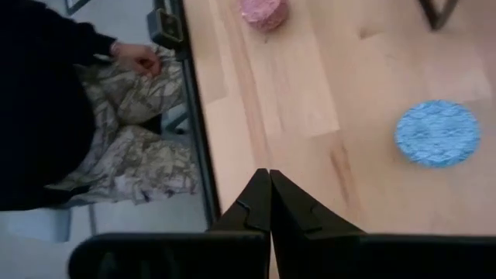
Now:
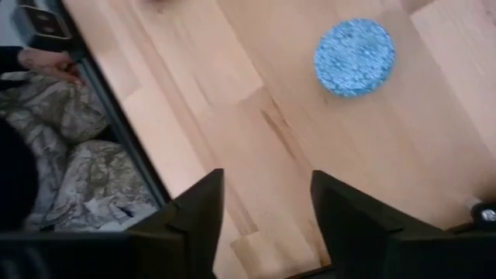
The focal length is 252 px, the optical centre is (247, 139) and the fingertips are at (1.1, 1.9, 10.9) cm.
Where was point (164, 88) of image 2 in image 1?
[247, 104]
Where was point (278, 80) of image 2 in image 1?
[354, 130]
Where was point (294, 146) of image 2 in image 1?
[351, 191]
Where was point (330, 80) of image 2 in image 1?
[408, 146]
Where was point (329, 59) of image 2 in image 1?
[413, 128]
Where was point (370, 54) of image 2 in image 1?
[454, 135]
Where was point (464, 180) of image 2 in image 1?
out of view
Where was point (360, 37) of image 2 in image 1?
[449, 118]
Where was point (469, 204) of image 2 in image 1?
out of view
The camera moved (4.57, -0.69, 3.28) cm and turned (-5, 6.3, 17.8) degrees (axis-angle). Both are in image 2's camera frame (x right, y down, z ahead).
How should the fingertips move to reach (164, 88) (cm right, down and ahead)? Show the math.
Same point in image 1: (247, 104)
Lens distortion: small
Corrected for the turn = (247, 104) rotated by (5, -6.3, -17.8) degrees = (205, 87)
Shift in x = 205 − 164 = 41 px
Pixels from centre = 205 − 247 = -42 px
Depth = (focal length × move right − pixels from centre × move ahead) / shift = (252 × 4.57 − (-42) × 3.28) / 41 = (1151.64 − (-137.76)) / 41 = 1289.4 / 41 = 31.4 cm
Right of the camera = (x − centre x) × depth / focal length = (164 − 247) × 31.4 / 252 = -10.3 cm
Down from the camera = (y − centre y) × depth / focal length = (88 − 139) × 31.4 / 252 = -6.4 cm
From the fingertips = (right, down, depth) − fingertips = (-10.3, -6.4, 31.4) − (1.1, 1.9, 10.9) = (-11.4, -8.3, 20.5) cm
Is that point where the fingertips would close? no
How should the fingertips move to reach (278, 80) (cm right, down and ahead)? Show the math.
Same point in image 1: (354, 130)
Lens distortion: small
Corrected for the turn = (354, 130) rotated by (5, -6.3, -17.8) degrees = (313, 82)
Shift in x = 313 − 278 = 35 px
Pixels from centre = 313 − 247 = 66 px
Depth = (focal length × move right − pixels from centre × move ahead) / shift = (252 × 4.57 − 66 × 3.28) / 35 = (1151.64 − 216.48) / 35 = 935.16 / 35 = 26.7 cm
Right of the camera = (x − centre x) × depth / focal length = (278 − 247) × 26.7 / 252 = 3.3 cm
Down from the camera = (y − centre y) × depth / focal length = (80 − 139) × 26.7 / 252 = -6.3 cm
From the fingertips = (right, down, depth) − fingertips = (3.3, -6.3, 26.7) − (1.1, 1.9, 10.9) = (2.2, -8.2, 15.8) cm
Is that point where the fingertips would close? no
